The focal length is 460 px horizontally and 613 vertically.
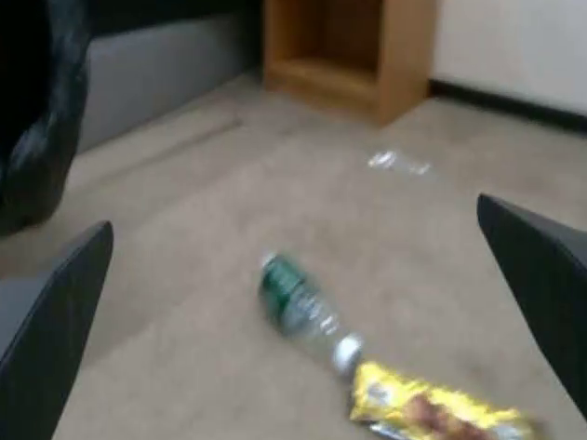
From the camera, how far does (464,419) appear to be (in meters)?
0.517

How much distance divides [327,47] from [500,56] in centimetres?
52.2

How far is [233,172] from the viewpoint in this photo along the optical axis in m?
0.972

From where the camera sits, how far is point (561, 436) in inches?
20.91

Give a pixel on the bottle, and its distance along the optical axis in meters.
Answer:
[299, 305], 0.595 meters

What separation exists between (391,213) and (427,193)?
11.2 centimetres

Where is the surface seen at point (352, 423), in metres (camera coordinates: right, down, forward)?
(0.063, 0.166, 0.523)

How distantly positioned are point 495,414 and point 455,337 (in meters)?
0.119

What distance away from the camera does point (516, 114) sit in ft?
4.280

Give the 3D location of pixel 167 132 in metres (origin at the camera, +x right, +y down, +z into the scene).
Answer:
(-0.314, -0.164, 1.121)

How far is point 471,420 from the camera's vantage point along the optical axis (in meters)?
0.516

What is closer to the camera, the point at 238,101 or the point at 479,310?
the point at 479,310

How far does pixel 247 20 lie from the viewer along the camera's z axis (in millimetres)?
1443

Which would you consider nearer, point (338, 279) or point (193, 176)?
point (338, 279)

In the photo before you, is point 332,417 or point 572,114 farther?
point 572,114

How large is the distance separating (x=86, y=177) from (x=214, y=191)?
271 millimetres

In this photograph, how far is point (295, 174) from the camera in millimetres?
987

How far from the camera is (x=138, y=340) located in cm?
59.4
